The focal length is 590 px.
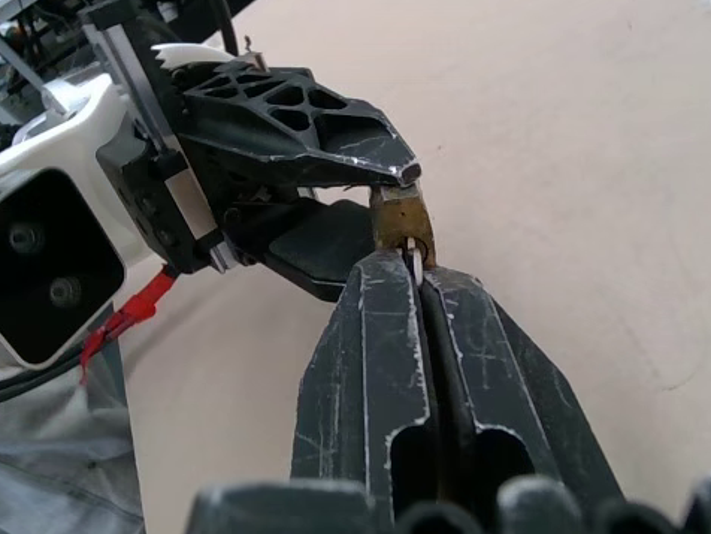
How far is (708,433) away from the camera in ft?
0.581

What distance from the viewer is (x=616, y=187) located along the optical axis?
24.7 cm

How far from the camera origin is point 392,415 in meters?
0.062

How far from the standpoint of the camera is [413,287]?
78 millimetres

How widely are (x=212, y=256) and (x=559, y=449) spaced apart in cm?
13.6

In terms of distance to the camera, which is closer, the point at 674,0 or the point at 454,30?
the point at 674,0

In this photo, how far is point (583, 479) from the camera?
59mm

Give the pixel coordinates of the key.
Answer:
[411,253]

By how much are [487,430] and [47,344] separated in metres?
0.130

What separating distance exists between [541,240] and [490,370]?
0.193 m

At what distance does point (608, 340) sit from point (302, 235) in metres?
0.117

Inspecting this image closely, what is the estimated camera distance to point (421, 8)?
16.79 inches

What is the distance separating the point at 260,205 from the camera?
0.174 meters

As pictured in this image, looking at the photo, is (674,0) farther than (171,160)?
Yes

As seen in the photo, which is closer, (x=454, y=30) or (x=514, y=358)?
(x=514, y=358)

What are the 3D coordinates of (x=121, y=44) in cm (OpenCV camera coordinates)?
(-5.6, -5.3, 14.1)

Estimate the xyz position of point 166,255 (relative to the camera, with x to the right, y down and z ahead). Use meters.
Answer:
(-0.055, -0.004, 0.174)

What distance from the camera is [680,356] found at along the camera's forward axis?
193 millimetres
